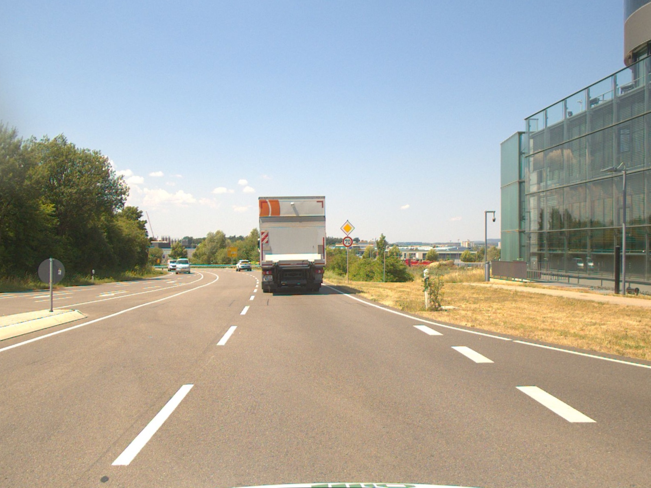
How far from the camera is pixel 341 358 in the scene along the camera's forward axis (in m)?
9.13

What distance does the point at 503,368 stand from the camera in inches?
330

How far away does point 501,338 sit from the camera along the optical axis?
36.8 feet

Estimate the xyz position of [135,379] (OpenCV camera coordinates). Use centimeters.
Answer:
(-223, 152, 774)

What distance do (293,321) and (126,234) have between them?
6777 centimetres

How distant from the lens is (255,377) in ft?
25.6

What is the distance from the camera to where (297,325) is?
522 inches

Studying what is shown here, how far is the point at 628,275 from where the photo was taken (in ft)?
97.0

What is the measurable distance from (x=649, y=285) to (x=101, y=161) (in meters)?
47.8

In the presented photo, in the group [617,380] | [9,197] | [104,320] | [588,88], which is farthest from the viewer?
[9,197]

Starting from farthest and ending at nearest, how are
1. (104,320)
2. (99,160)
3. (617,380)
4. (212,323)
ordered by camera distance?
1. (99,160)
2. (104,320)
3. (212,323)
4. (617,380)

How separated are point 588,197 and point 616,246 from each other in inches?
215

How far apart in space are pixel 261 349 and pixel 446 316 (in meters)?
6.01

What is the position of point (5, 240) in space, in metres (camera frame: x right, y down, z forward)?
(-24.18, -0.29, 49.67)

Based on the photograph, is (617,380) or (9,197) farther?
(9,197)

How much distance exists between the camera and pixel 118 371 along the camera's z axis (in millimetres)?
8340

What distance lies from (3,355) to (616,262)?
78.0 feet

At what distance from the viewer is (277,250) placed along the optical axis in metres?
24.5

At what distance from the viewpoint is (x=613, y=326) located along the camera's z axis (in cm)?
1279

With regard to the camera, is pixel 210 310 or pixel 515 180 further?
pixel 515 180

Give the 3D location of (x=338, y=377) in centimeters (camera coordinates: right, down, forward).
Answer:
(16, 153, 786)

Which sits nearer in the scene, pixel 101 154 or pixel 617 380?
pixel 617 380

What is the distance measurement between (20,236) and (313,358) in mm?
44956
